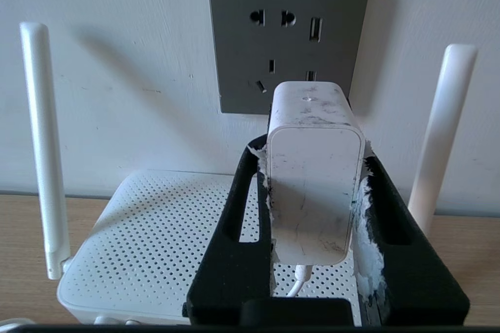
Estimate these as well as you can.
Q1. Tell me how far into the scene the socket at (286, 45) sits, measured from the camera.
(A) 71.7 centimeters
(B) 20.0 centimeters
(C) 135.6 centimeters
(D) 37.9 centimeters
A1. B

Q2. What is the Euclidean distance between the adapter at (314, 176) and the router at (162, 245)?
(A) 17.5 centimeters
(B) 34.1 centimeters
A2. A

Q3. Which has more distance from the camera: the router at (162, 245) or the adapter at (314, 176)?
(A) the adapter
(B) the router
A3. B

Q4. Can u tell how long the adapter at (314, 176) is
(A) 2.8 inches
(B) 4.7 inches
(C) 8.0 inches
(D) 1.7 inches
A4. A

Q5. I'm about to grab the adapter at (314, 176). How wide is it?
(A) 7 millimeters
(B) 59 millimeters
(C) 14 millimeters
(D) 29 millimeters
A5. D

